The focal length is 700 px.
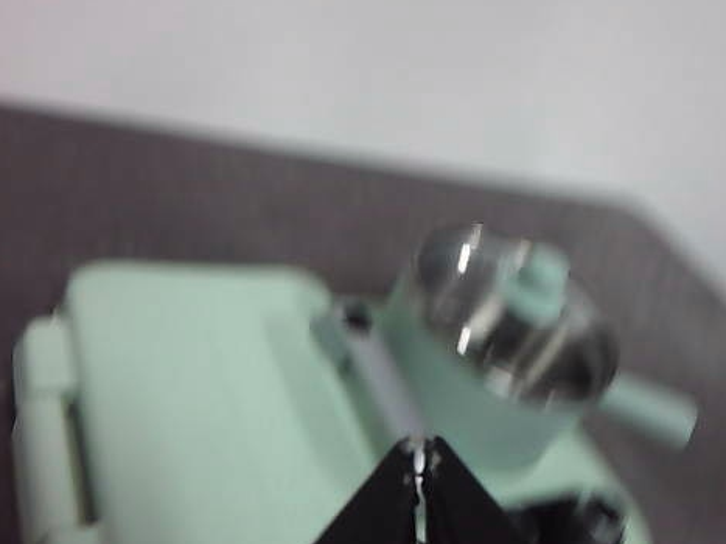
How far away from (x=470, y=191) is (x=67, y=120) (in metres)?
0.472

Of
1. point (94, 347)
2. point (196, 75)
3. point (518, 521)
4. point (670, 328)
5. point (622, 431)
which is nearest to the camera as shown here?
point (94, 347)

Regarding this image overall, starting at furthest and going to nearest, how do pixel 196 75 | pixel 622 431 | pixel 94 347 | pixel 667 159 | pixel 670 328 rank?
pixel 667 159 → pixel 670 328 → pixel 196 75 → pixel 622 431 → pixel 94 347

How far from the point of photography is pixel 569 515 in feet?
1.472

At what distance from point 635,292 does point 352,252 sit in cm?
40.2

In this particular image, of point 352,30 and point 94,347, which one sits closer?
point 94,347

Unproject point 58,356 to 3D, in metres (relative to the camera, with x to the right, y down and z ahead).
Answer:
(-0.157, 0.044, 0.380)

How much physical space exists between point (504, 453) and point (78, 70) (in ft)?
1.704

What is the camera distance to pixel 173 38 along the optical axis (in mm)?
692

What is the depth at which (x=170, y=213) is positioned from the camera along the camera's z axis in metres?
0.638

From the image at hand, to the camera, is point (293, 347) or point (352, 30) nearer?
point (293, 347)

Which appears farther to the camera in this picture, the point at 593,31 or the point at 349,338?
the point at 593,31

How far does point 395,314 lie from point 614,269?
55.6 centimetres

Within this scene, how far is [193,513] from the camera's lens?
33.1 centimetres

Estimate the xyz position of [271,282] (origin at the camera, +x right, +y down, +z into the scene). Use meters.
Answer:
(-0.061, 0.007, 0.482)

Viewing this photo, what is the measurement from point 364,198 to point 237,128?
156 mm

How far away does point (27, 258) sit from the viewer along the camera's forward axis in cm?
53.5

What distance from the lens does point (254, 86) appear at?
2.490ft

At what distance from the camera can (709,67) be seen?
3.287 ft

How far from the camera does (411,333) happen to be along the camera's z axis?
43.1cm

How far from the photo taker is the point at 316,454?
38.2 cm

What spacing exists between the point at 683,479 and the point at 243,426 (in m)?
0.457

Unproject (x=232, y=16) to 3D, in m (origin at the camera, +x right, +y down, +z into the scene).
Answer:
(-0.124, -0.244, 0.698)
